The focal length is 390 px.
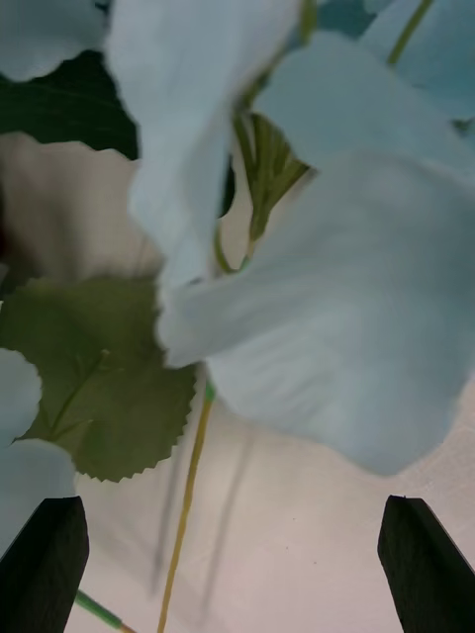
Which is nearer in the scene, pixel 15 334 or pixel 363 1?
pixel 363 1

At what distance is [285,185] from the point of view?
4.88 inches

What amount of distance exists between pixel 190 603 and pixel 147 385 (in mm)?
119

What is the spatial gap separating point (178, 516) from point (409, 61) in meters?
0.188

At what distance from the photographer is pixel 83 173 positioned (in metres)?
0.135

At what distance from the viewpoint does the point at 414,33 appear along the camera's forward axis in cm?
10.5

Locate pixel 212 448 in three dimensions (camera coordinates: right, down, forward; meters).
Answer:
(-0.009, 0.054, 0.158)

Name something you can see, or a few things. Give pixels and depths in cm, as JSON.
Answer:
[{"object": "thin tan stem", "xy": [188, 495], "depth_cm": 16.7}, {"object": "serrated green leaf", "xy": [93, 397], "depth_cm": 15.7}]

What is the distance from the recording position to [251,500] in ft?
0.530

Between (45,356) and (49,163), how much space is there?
72 millimetres

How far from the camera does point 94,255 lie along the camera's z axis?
0.468 feet

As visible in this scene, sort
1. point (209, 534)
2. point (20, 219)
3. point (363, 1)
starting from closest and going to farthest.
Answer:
1. point (363, 1)
2. point (20, 219)
3. point (209, 534)

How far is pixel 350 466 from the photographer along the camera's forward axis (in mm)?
149

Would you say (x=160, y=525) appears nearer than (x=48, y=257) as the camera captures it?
No

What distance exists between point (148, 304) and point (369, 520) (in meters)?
0.122

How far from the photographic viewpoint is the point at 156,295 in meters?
0.138

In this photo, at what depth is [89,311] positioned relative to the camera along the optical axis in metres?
0.139

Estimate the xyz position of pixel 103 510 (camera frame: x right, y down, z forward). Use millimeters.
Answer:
(-61, 90, 179)
